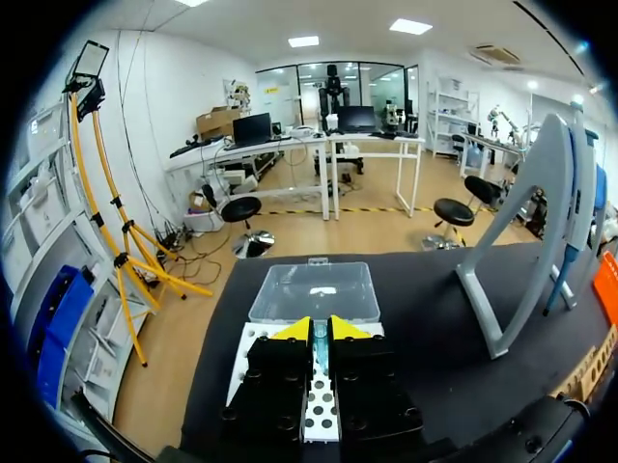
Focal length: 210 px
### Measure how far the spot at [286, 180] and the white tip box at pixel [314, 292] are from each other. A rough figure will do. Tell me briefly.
About 2744 mm apart.

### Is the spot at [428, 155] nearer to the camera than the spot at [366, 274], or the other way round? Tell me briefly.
The spot at [366, 274] sits closer.

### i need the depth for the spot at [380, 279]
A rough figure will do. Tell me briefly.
Approximately 292 mm.

